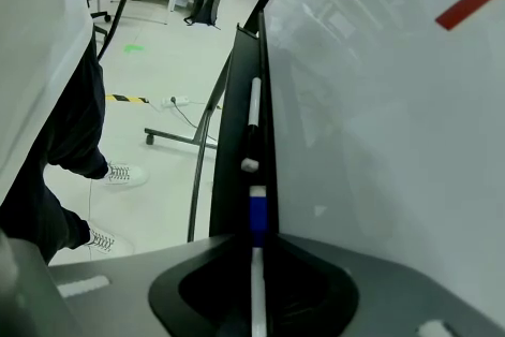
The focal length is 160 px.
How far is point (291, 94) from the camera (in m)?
0.14
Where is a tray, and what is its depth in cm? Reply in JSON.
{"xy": [232, 158], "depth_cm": 13.0}
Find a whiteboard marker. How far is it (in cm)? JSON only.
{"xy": [256, 276], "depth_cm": 10.5}
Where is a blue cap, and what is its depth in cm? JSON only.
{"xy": [258, 210], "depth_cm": 12.0}
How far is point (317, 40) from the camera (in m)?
0.12
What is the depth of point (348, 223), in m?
0.07
